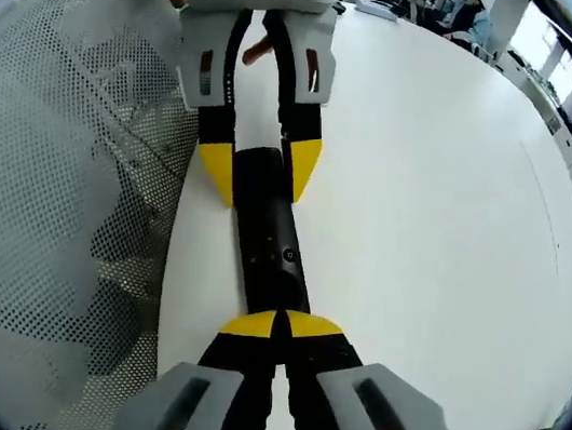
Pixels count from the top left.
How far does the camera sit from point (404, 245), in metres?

Somewhere near 0.161 m.

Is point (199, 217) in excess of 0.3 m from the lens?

nope

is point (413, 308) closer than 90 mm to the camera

nope

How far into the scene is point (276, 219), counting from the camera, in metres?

Roughly 0.149 m.

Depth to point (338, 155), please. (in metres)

Point (338, 155) sits about 0.188 m away.

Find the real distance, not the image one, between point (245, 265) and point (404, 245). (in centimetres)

Estimated: 12.1 cm.

